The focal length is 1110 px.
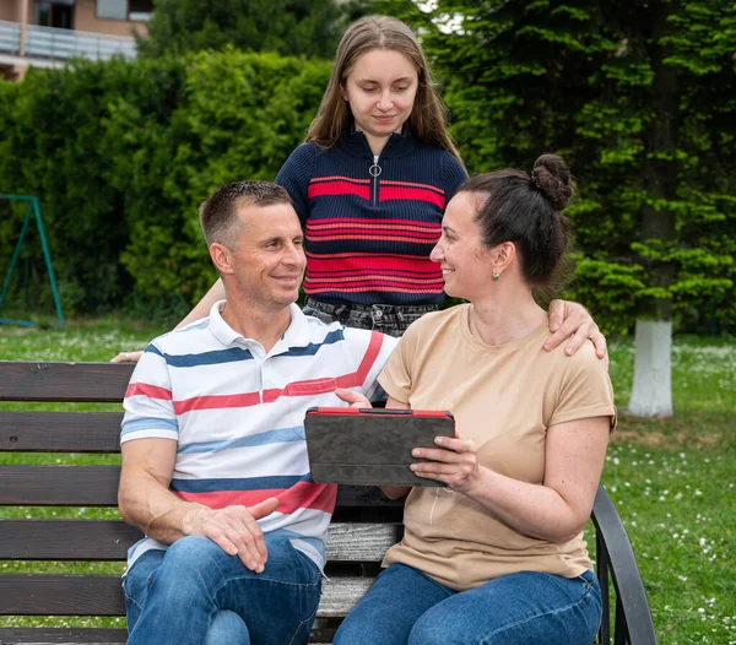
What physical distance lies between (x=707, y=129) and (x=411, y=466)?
736cm

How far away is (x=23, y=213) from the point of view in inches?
640

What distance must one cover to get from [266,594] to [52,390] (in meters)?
0.96

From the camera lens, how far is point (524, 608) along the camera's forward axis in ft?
8.39

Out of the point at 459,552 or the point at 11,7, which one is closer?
the point at 459,552

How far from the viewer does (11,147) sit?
16.3 meters

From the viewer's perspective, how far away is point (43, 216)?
16219 mm

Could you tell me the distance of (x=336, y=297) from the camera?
359 cm

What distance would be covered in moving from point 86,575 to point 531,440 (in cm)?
134

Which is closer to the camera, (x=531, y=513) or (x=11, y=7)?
(x=531, y=513)

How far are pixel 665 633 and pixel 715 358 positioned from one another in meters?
10.4

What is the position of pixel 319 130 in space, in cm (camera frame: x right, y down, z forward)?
(-16, -65, 374)

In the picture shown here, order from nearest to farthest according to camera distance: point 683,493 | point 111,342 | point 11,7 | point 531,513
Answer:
point 531,513 → point 683,493 → point 111,342 → point 11,7

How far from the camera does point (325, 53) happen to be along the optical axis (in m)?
20.1

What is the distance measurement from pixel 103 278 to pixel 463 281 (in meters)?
14.3

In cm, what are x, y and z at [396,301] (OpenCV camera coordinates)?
(9, -7, 355)

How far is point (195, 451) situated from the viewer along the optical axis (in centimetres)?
285

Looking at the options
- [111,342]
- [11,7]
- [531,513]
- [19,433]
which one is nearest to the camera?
[531,513]

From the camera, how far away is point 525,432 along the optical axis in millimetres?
2705

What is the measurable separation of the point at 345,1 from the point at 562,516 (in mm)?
20936

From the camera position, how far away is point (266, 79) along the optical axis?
14508mm

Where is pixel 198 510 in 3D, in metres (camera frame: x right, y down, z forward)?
(-0.41, 0.46, 2.69)

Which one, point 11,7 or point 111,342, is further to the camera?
point 11,7
